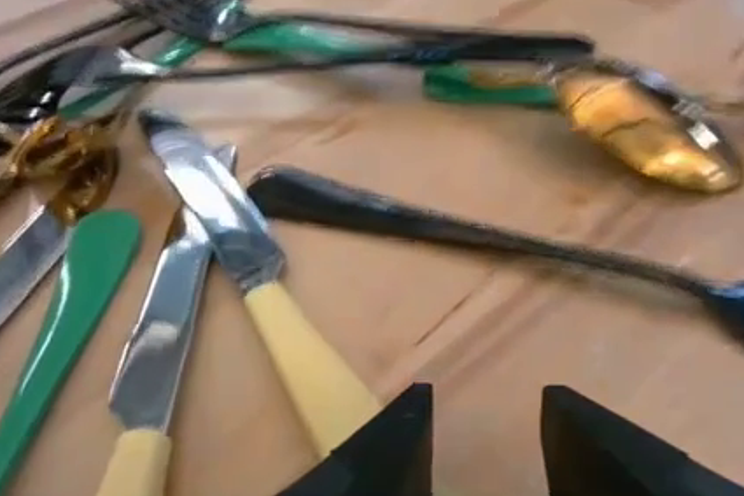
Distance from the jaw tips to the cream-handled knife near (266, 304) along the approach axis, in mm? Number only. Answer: 42
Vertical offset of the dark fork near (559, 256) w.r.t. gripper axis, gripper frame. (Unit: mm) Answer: 16 up
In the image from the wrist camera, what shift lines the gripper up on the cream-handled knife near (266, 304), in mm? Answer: 50 left / 6 up
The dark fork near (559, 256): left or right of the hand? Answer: right
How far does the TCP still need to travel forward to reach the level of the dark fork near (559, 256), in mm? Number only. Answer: 52
